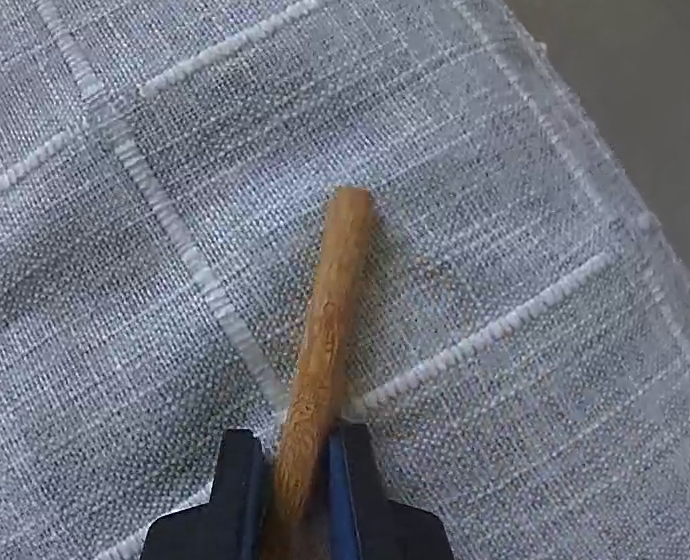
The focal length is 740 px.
Query: depth of the spot at (213, 77)
Reply in plain English.
Result: Roughly 15.7 centimeters.
Query: Guess how far the spot at (110, 59) is from the lens. Reply in plain English.
Result: I'd say 15.8 centimeters.
Query: How far away from the viewer does the spot at (548, 492) sit? Reply in plain English.
Result: The spot at (548, 492) sits about 14.1 centimeters away.
Query: Does the spot at (158, 496) appear closer to the camera than the spot at (494, 47) in this picture? (Y/N)
Result: Y
Query: the depth at the spot at (261, 111)? Reply in plain English.
Result: Looks like 15.6 centimeters.
Query: Estimate the distance between the camera and the spot at (199, 70). Reply in plain English.
Result: It's about 15.8 centimeters away.
Query: What distance separates the spot at (494, 47) from the spot at (199, 70)? Reply in plain English.
Result: Estimated: 6.5 centimeters.
